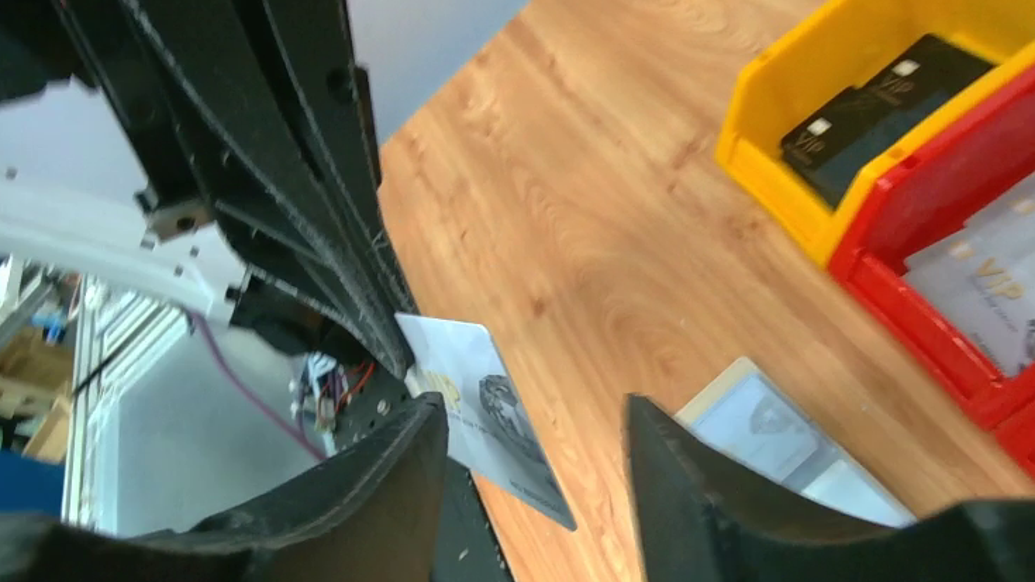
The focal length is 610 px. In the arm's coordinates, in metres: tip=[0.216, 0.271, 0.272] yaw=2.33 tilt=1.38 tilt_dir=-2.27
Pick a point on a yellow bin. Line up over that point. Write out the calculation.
Yellow bin: at (849, 40)
Spot straight below the gripper: (514, 405)
Gap right in the image ≈ 0.116 m
Gap up in the image ≈ 0.284 m
Image right, in the arm's axes = (cos(yaw), sin(yaw)) = (cos(2.33), sin(2.33)) = (-0.688, 0.725)
Image up, in the arm's axes = (-sin(yaw), cos(yaw)) = (-0.725, -0.688)
Move = gap right × image right + gap up × image up = 0.116 × (-0.688, 0.725) + 0.284 × (-0.725, -0.688) = (-0.286, -0.111) m
Goal = tip + move = (0.216, 0.271) + (-0.286, -0.111) = (-0.070, 0.160) m
Distance to move = √((-0.286)² + (-0.111)²) = 0.307 m
Lined up before moving (within 0.02 m)? 0.307 ≥ 0.02, so no
